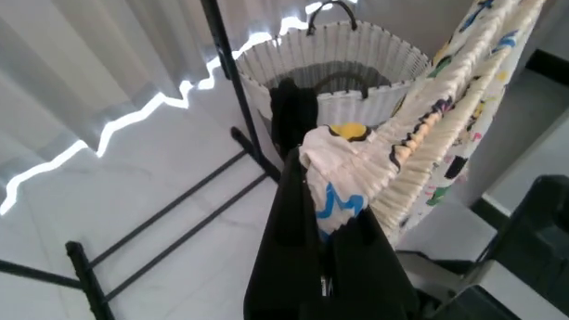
Prompt: Give me the direct distance from the spot at pixel column 170, row 233 to the spot at pixel column 69, row 96.
[A] 0.616 meters
[B] 1.981 meters
[C] 1.105 meters
Response: [A] 0.616 meters

Prompt: The spot at pixel column 170, row 233: less than 0.6 meters from camera?
[A] No
[B] Yes
Response: [A] No

Prompt: I'm trying to figure out if the spot at pixel column 216, row 211 or the spot at pixel column 421, row 10 is closer to the camera. Which?
[A] the spot at pixel column 421, row 10
[B] the spot at pixel column 216, row 211
Response: [B] the spot at pixel column 216, row 211

